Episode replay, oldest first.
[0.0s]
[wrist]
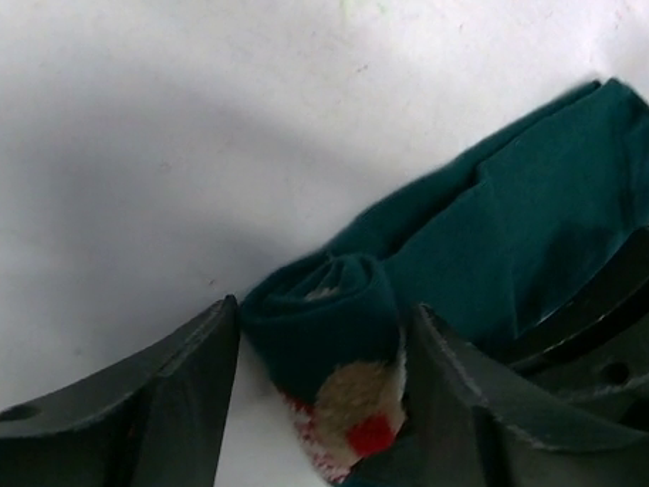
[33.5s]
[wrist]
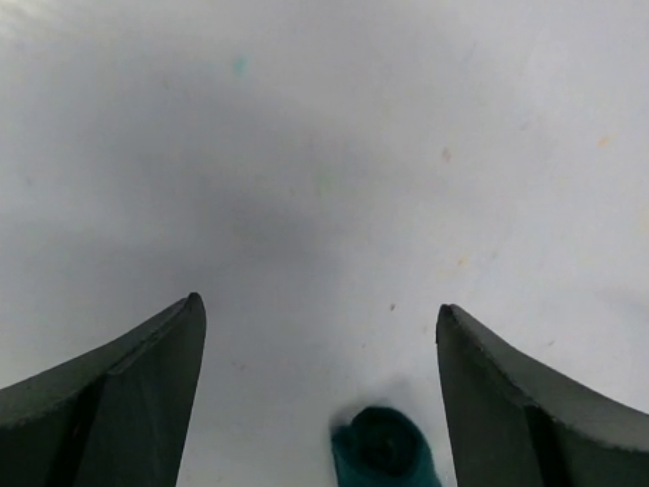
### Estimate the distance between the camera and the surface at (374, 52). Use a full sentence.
From the viewpoint of this photo, the surface at (374, 52) is 22.0 cm away.

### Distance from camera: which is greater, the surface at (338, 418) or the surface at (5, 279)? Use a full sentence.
For the surface at (338, 418) versus the surface at (5, 279), the deeper object is the surface at (338, 418).

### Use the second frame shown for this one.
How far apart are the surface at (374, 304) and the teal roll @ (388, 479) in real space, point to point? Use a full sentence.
The real-world distance between the surface at (374, 304) and the teal roll @ (388, 479) is approximately 7.8 cm.

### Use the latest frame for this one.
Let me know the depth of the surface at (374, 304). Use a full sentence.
From where the picture was taken, the surface at (374, 304) is about 25.6 cm away.

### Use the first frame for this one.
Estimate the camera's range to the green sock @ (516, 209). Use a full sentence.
The distance between the camera and the green sock @ (516, 209) comes out to 20.0 cm.

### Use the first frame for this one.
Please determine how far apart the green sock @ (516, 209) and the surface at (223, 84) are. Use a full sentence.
Going straight from the green sock @ (516, 209) to the surface at (223, 84) covers 11.8 cm.

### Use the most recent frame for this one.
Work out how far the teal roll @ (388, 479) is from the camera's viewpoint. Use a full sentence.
The picture puts the teal roll @ (388, 479) at a depth of 24.7 cm.

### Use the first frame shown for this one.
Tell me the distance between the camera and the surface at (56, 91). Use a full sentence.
The surface at (56, 91) lies at roughly 11.7 cm from the camera.

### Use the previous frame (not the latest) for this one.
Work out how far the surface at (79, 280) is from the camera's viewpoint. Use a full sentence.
From where the picture was taken, the surface at (79, 280) is about 13.0 cm away.

